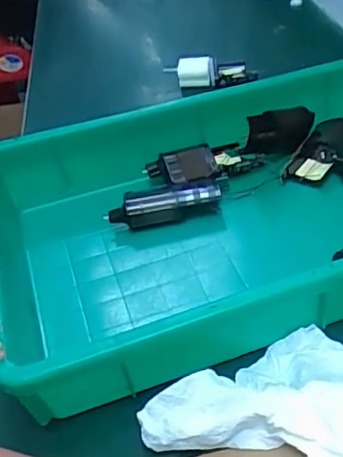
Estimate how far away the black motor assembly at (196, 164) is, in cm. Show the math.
Edge pixels: (148, 176), (264, 156)
Physical span ~ 10.2 cm
Span in pixels = sqrt((264 - 148)**2 + (176 - 156)**2) = 118 px
Focal length ~ 550 px
Distance from the camera = focal length * physical span / span in pixels = 550 * 10.2 / 118 = 47.5 cm
